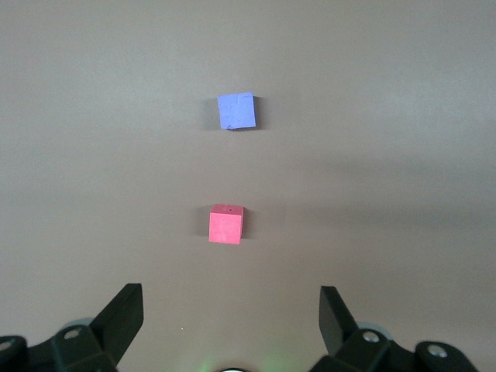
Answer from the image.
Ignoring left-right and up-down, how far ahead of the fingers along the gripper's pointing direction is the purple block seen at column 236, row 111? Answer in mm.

380

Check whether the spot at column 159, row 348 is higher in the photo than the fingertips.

no

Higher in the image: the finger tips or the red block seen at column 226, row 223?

the red block seen at column 226, row 223

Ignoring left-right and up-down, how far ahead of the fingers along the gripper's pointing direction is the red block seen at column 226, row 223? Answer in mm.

404

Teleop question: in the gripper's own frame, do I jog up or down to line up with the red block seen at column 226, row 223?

down

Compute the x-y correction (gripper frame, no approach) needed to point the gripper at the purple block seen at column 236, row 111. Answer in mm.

14 left / 167 up

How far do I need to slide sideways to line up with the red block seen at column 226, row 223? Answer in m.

0.035 left

